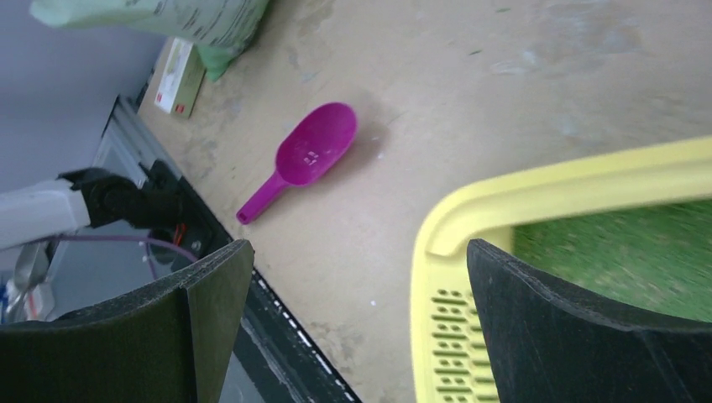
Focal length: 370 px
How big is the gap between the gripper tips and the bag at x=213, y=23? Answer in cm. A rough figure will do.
About 42 cm from the bag.
